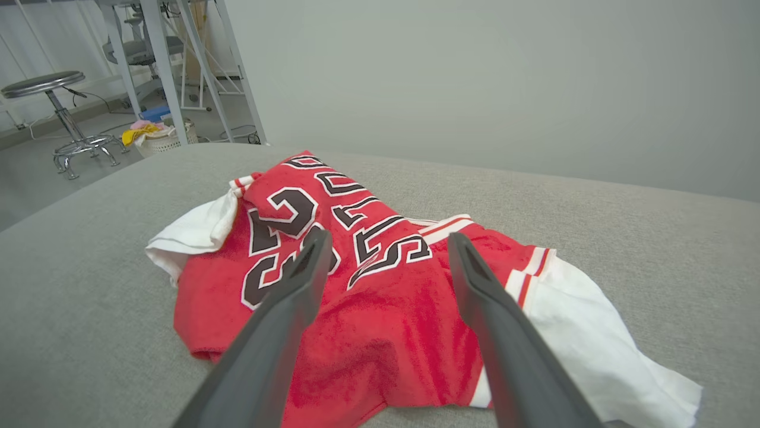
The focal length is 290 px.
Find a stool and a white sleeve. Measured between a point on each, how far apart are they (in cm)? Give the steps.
Stool: at (83, 144), depth ≈ 156.9 cm
White sleeve: at (193, 235), depth ≈ 24.5 cm
Offset in the image plane ≈ 155.7 cm
Depth offset = 156.9 - 24.5 = 132.4 cm
Straight-line distance = sqrt(offset in the image plane^2 + depth offset^2) = sqrt(155.7^2 + 132.4^2) = 204.4 cm
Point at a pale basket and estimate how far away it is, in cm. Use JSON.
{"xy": [167, 140], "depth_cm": 136.8}
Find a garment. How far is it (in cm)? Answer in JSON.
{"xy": [389, 352], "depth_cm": 16.6}
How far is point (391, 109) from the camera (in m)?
0.659
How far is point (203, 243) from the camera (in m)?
0.238
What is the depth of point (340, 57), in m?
0.636
